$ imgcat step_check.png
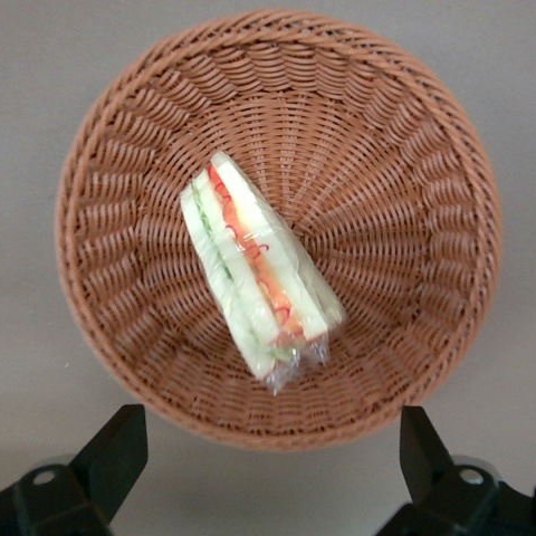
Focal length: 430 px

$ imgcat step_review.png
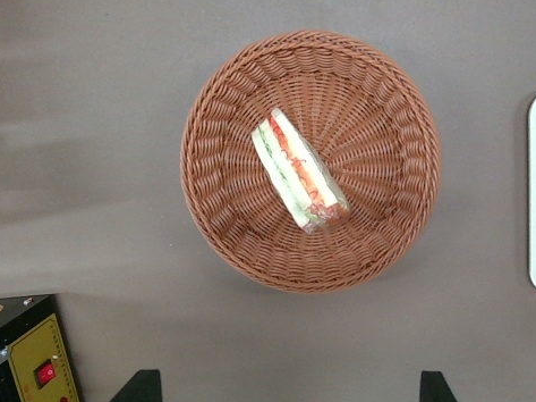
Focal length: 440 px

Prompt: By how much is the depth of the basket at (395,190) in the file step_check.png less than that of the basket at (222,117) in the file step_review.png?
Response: 7.7 inches.

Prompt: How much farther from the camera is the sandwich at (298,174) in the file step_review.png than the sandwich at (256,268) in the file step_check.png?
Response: 8.3 inches.

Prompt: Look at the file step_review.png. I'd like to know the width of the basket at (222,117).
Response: 11.4 inches.

